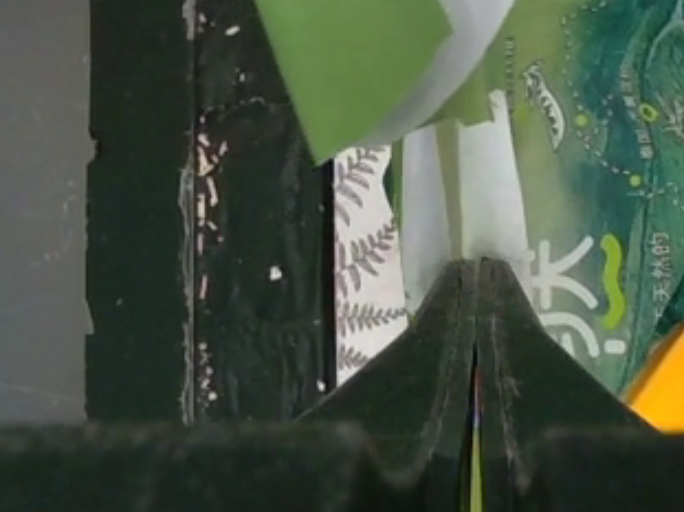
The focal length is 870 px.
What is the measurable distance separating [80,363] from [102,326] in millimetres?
21

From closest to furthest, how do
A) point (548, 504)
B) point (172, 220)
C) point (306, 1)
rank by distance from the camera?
point (548, 504) < point (306, 1) < point (172, 220)

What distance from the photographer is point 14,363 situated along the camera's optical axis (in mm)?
445

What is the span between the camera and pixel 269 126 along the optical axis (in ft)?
1.291

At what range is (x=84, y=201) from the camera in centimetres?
42.9

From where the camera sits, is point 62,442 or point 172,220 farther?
point 172,220

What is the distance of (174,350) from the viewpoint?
1.345 feet

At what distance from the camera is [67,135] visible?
434mm

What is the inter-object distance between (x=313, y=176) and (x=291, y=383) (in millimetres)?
90

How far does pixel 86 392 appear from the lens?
16.85 inches

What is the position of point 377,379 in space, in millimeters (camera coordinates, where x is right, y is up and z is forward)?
(4, -13, 95)

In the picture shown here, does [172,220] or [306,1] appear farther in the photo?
[172,220]

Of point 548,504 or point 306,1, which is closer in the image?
point 548,504

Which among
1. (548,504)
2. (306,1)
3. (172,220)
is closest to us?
(548,504)

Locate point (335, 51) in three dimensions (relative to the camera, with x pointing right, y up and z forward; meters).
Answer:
(-0.001, 0.019, 0.082)

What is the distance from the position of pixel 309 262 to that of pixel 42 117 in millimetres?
156

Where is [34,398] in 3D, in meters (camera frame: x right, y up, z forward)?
(-0.141, -0.065, 0.440)

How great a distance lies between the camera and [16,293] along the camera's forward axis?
1.459ft

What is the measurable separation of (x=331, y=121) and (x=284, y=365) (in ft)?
1.026

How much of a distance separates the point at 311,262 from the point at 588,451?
35.2cm

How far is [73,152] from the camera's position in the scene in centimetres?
43.2

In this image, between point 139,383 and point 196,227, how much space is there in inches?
2.95

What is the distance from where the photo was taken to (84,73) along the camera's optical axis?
1.411 feet
